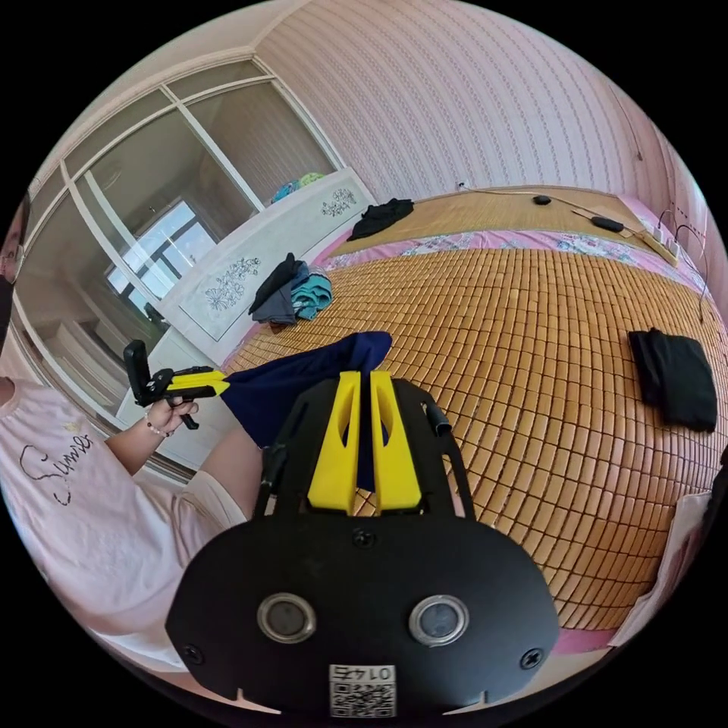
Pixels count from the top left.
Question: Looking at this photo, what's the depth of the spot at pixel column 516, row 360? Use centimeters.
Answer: around 33.1 cm

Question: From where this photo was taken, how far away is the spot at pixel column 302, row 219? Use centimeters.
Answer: around 127.0 cm

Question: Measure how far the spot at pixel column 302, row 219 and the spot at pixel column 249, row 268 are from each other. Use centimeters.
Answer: around 54.2 cm

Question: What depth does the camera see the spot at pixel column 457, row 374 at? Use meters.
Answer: around 0.382 m

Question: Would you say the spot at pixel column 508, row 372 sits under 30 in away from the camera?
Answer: yes

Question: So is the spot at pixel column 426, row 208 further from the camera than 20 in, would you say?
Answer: yes

